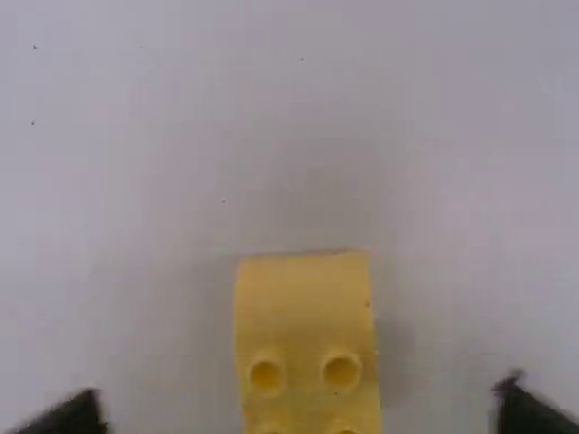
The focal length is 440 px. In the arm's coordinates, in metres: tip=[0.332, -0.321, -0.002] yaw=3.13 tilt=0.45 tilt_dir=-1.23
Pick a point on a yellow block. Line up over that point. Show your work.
Yellow block: pixel (304, 320)
Going straight down, the gripper lands at: (300, 409)
Gap right in the image ~ 0.002 m
Gap up in the image ~ 0.019 m
Image right, in the arm's axes = (cos(yaw), sin(yaw)) = (cos(3.13), sin(3.13)) = (-1.000, 0.012)
Image up, in the arm's axes = (-sin(yaw), cos(yaw)) = (-0.012, -1.000)
Move = gap right * image right + gap up * image up = 0.002 * (-1.000, 0.012) + 0.019 * (-0.012, -1.000) = (-0.002, -0.019) m
New position = tip + move = (0.332, -0.321) + (-0.002, -0.019) = (0.330, -0.340) m
Length of the move = sqrt((-0.002)**2 + (-0.019)**2) = 0.019 m
Lined up already (within 0.02 m)? 0.019 < 0.02, so yes
